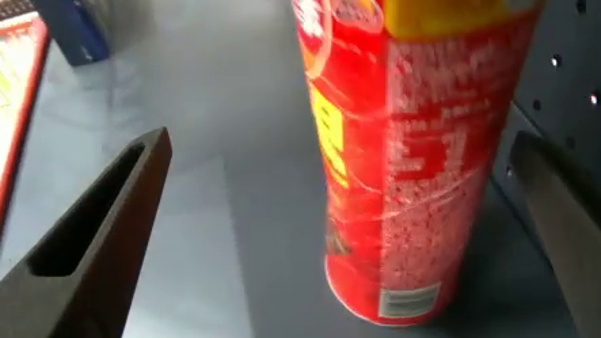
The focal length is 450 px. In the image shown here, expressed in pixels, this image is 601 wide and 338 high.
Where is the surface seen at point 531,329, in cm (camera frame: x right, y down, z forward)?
(10.8, 7.5, 20.7)

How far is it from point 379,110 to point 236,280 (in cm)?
16.0

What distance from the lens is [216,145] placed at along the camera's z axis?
0.972ft

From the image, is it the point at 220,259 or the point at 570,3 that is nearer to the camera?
the point at 570,3

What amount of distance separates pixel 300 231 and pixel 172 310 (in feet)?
0.25

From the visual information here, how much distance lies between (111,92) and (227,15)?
0.398 feet

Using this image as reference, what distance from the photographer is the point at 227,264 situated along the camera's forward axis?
9.55 inches

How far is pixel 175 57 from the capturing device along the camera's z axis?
359mm

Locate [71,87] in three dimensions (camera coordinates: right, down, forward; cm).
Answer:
(-17.7, -6.3, 34.6)

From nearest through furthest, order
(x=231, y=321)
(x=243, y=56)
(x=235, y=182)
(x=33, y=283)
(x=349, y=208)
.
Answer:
(x=33, y=283), (x=349, y=208), (x=231, y=321), (x=235, y=182), (x=243, y=56)

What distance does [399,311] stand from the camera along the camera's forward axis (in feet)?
0.60

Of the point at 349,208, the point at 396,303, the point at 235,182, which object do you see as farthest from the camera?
the point at 235,182

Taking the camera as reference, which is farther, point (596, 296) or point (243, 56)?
point (243, 56)

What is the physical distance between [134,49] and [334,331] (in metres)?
0.28

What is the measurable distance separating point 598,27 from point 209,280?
0.21m

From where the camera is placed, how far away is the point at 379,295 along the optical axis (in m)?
0.17

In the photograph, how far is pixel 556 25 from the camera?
0.20 m

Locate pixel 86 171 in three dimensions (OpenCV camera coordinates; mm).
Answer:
(-139, 2, 292)

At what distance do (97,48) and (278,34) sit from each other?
14.5cm

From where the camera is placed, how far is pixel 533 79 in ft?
0.71

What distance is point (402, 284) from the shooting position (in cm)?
16.5

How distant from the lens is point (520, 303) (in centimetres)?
21.5

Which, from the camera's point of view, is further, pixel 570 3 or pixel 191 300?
pixel 191 300
